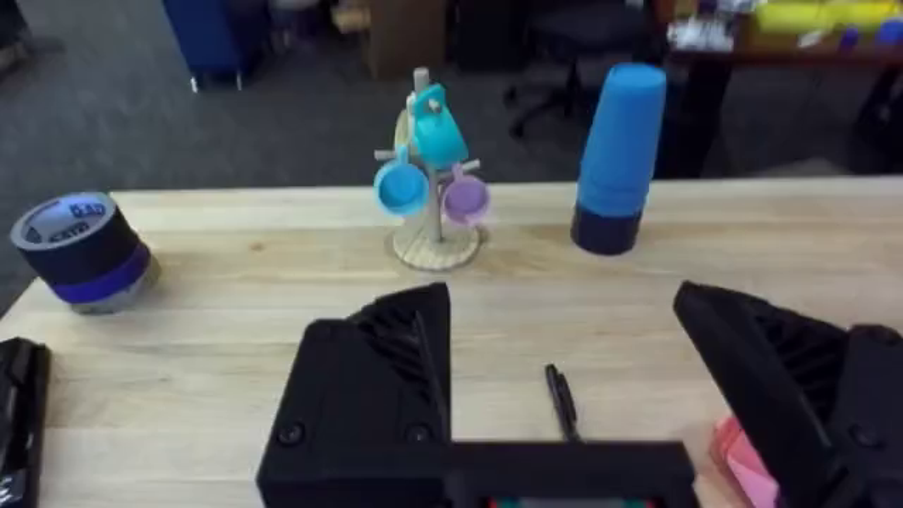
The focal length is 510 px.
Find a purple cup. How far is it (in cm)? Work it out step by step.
Location: (466, 196)
Opposite edges: (456, 221), (475, 177)
Span in the image = √((475 - 456)² + (221 - 177)²) = 48 px
Real span ≈ 5.3 cm
Distance = focal length · real span / span in the image = 510 · 5.3 / 48 = 56.3 cm
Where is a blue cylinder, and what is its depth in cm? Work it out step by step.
Location: (622, 143)
Opposite edges: (604, 252), (634, 64)
Span in the image = √((634 - 604)² + (252 - 64)²) = 190 px
Real span ≈ 20.0 cm
Distance = focal length · real span / span in the image = 510 · 20.0 / 190 = 53.7 cm
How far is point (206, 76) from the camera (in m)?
3.274
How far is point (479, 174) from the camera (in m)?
2.327
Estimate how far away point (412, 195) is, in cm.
55.2
